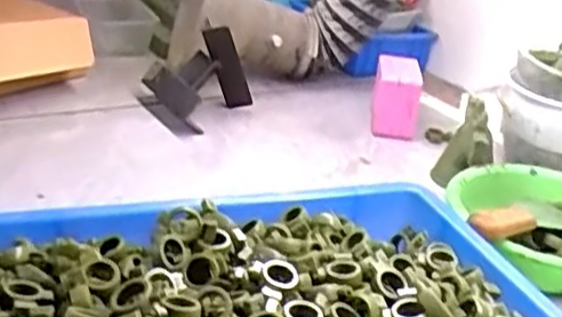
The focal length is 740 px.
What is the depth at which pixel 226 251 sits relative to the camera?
1.864ft

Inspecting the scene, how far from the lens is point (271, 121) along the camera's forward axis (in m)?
1.05

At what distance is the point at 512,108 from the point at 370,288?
0.48 meters

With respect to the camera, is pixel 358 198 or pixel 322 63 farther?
pixel 322 63

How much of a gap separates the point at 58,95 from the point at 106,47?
0.12 meters

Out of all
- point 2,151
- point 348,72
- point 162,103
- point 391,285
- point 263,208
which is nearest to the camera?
point 391,285

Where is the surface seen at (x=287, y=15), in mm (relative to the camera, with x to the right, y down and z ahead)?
(10, -221, 1148)

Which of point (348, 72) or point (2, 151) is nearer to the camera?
point (2, 151)

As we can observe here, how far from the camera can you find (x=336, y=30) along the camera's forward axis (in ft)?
3.56

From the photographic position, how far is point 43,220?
1.963 ft

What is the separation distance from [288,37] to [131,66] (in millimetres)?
254

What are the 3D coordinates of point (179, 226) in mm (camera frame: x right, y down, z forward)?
(-78, 52, 573)

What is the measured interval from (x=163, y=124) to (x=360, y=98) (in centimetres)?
30.8

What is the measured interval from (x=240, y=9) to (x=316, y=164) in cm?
26.4

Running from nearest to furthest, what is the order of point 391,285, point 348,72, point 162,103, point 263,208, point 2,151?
point 391,285 → point 263,208 → point 2,151 → point 162,103 → point 348,72

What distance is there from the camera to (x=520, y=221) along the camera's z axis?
0.70 m

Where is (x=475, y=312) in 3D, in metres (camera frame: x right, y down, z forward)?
(0.139, 0.110, 0.530)

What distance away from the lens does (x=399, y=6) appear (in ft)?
3.79

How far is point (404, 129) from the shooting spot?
1.03 meters

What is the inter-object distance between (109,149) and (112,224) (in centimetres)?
32.1

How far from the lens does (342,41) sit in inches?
43.30

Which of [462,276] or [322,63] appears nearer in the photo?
[462,276]

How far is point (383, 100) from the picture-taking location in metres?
1.01
